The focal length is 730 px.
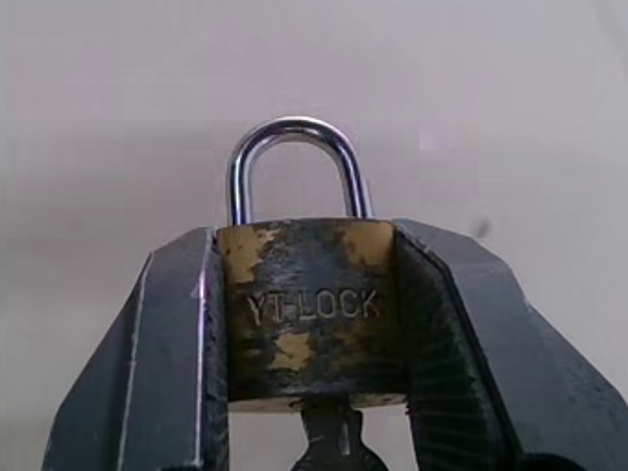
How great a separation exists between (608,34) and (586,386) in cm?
20.6

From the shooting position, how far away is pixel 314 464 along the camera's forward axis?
8.7 cm

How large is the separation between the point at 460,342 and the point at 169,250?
0.128ft

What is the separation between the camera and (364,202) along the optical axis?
11.4cm

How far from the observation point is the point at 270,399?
0.291ft

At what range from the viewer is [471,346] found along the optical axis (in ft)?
0.234

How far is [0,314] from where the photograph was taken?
122 millimetres

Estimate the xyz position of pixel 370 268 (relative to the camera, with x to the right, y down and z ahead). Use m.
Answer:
(0.007, 0.004, 0.093)

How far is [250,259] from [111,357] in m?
0.027

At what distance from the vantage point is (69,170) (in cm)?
14.0

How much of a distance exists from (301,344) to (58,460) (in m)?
0.035

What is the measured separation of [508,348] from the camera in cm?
7.1

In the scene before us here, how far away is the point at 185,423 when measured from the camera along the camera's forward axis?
6.3cm

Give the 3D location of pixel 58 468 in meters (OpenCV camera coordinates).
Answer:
(-0.022, 0.020, 0.061)

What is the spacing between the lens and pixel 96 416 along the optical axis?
64 mm

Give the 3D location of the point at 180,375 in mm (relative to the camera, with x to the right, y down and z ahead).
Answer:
(-12, 13, 67)
